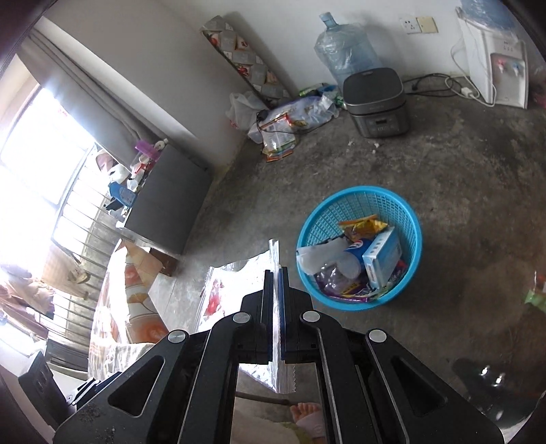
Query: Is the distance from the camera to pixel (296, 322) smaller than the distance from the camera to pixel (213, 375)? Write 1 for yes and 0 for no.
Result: 0
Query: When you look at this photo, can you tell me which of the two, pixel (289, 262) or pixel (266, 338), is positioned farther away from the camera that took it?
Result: pixel (289, 262)
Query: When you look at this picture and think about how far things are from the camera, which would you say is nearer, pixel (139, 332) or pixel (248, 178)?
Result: pixel (139, 332)
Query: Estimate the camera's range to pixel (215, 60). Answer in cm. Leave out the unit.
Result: 100.8
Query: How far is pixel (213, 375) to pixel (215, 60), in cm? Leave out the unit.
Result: 152.2
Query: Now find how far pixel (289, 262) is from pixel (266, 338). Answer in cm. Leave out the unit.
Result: 61.9
